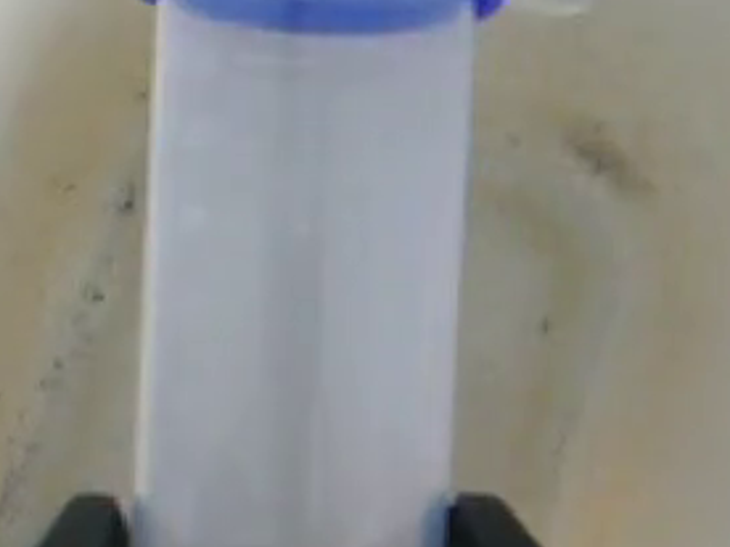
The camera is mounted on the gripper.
Do you think point (562, 1) or point (543, 138) is closer to the camera?
A) point (543, 138)
B) point (562, 1)
Answer: B)
From the camera's point of view, is point (368, 437) or point (93, 30) farther away?
A) point (93, 30)
B) point (368, 437)
Answer: A)
How far apart are point (591, 117) and point (562, 1) in real space, point to point?
A) 8.4 cm
B) 16.8 cm
C) 67.2 cm
D) 33.6 cm
Answer: A)
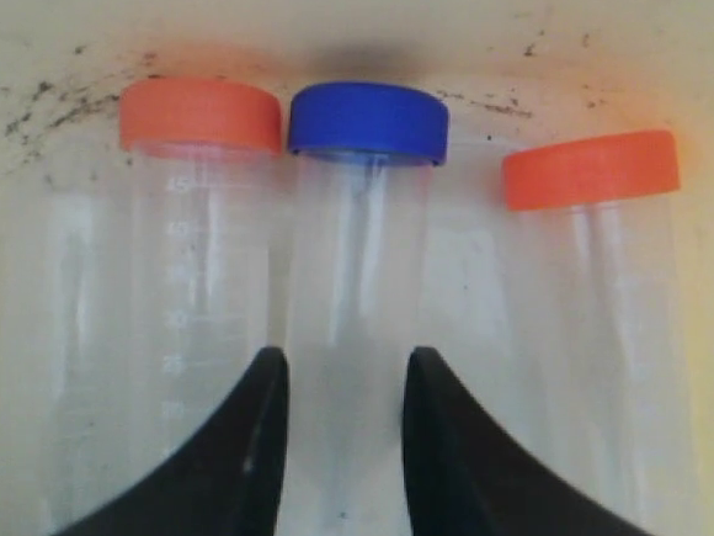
How far apart are point (362, 318) and point (629, 468) in real space, point to point?
A) 6.8 cm
B) 4.6 cm
Answer: A)
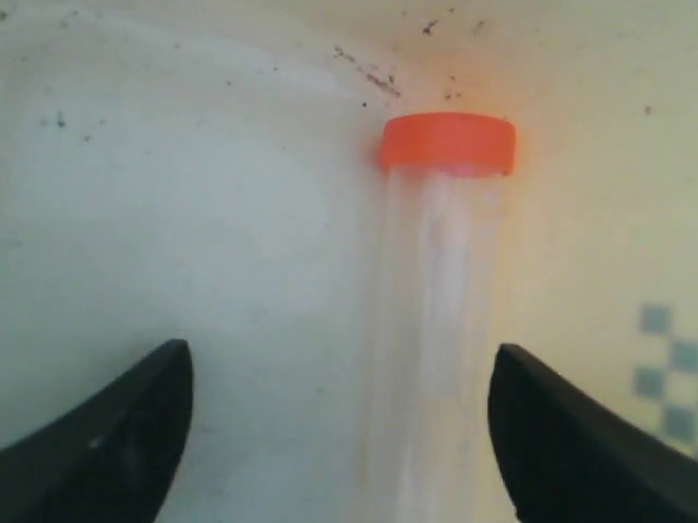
How far apart are point (147, 44) and point (377, 379) in real space, point to point?
A) 9.7 cm
B) 4.5 cm
Answer: A)
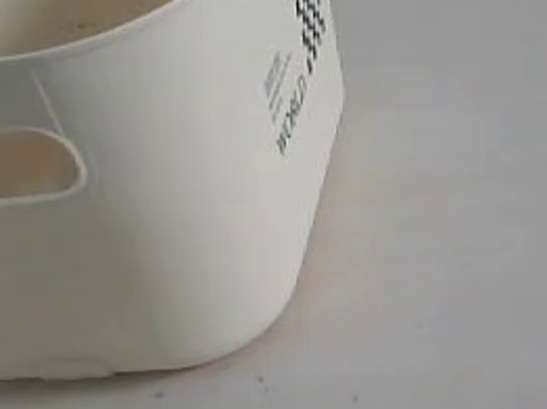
How far apart are point (401, 224) and point (197, 274) in real space, point to point?
A) 15.5 cm
B) 10.9 cm
Answer: B)
